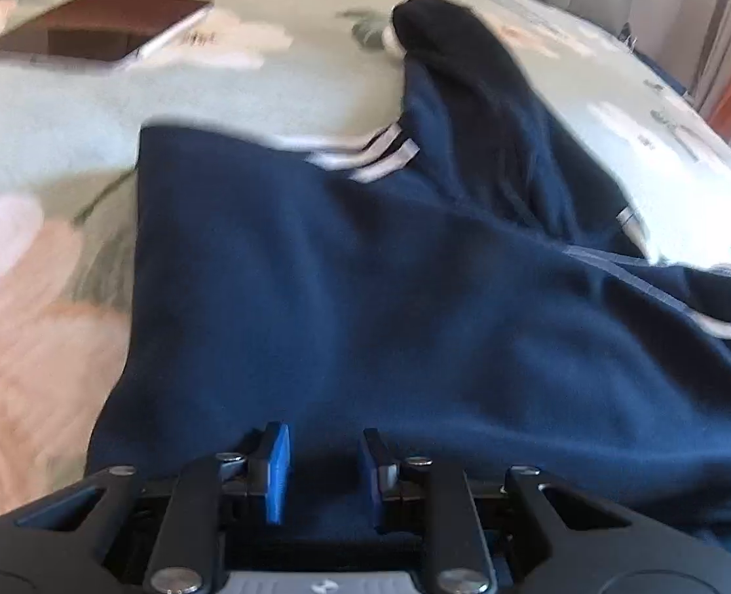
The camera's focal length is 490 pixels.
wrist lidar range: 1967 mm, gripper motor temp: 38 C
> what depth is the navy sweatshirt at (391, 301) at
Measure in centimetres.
Its depth is about 21.3 cm.
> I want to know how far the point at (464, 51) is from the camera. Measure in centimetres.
Roughly 43.6 cm from the viewpoint.
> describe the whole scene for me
An open gripper with dark, blue-edged fingers is at the bottom of the view, facing a dark navy garment with white stripes. The garment is spread on a pale green surface with a large floral print. A flat device with a dark reddish-brown face lies at the top left.
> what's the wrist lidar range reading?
The wrist lidar range reads 1967 mm.
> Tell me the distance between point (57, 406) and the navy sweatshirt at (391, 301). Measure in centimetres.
Looks like 14.8 cm.
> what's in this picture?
A navy garment with white stripes lies on a pale floral cloth, with a two-fingered gripper in front of it.
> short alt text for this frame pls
Gripper over striped navy garment
